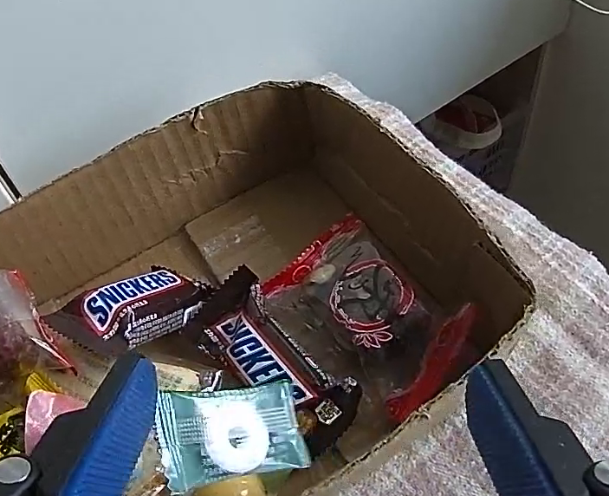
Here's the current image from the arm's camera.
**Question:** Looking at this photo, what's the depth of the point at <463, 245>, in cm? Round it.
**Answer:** 21cm.

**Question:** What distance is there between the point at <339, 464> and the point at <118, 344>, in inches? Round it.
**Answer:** 4in.

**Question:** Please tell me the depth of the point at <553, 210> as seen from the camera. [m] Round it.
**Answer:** 0.77m.

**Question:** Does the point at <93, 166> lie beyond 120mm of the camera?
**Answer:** Yes.

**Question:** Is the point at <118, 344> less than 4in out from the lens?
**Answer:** No.

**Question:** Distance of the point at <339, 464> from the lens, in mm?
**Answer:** 202mm.

